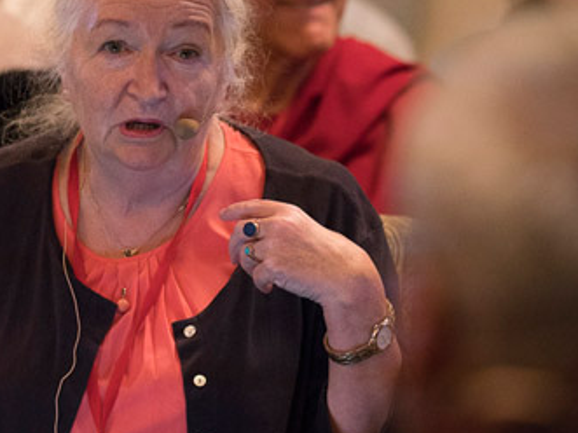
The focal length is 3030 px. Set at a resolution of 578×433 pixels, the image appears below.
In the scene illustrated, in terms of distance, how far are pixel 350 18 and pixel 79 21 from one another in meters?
3.83

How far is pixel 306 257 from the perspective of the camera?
3854 millimetres

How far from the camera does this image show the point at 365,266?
3.92 meters

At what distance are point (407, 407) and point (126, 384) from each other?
49 cm

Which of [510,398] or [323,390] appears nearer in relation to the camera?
[510,398]

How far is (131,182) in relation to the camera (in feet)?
14.4

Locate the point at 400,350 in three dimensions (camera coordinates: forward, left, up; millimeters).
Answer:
(4085, -150, -180)

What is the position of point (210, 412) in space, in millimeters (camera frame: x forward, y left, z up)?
(4096, 106, -266)

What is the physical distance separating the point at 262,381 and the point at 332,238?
307 mm

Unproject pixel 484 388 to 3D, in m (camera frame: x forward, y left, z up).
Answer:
(1.68, -0.11, -0.10)

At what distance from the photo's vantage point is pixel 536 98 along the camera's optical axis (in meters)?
1.60

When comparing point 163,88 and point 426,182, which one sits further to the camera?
point 163,88

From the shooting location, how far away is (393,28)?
864 centimetres

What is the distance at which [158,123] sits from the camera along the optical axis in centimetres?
432

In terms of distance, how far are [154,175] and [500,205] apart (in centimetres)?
279

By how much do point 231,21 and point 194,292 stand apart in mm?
441

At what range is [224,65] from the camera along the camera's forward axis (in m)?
4.45

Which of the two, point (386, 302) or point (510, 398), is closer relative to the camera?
point (510, 398)

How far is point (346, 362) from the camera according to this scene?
13.0 feet

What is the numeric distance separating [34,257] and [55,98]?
55 cm

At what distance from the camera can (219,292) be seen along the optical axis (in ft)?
13.9
